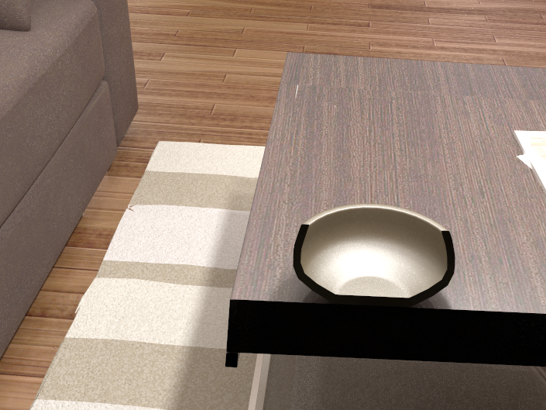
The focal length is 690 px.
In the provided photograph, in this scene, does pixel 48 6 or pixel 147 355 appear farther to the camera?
pixel 48 6

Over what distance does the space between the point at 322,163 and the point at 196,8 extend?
7.85ft

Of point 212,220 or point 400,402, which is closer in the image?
point 400,402

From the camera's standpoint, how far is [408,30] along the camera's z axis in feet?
10.3

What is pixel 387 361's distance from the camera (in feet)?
3.84

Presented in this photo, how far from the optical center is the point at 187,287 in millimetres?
1710

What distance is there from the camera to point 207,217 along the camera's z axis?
1938 millimetres

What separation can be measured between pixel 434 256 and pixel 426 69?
69 cm

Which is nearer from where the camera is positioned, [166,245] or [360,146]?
[360,146]

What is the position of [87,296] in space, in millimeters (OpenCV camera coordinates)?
(-446, 219, 1680)

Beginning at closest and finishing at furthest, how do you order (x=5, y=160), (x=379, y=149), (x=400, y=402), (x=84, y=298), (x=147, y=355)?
1. (x=400, y=402)
2. (x=379, y=149)
3. (x=5, y=160)
4. (x=147, y=355)
5. (x=84, y=298)

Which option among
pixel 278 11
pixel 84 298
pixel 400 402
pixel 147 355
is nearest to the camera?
pixel 400 402

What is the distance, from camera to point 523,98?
4.41 ft

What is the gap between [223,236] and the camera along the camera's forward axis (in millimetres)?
1874

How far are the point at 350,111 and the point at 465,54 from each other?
1.84m

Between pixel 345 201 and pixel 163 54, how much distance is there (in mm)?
2004

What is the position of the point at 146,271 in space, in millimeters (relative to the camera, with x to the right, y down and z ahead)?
(-318, 168, 1755)

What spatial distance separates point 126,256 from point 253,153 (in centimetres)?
60

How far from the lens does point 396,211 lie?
0.89m

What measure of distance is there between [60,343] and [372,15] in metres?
2.34

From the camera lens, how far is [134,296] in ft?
5.53

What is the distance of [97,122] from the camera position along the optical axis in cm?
191

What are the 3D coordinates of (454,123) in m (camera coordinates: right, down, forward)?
(0.34, -0.15, 1.26)
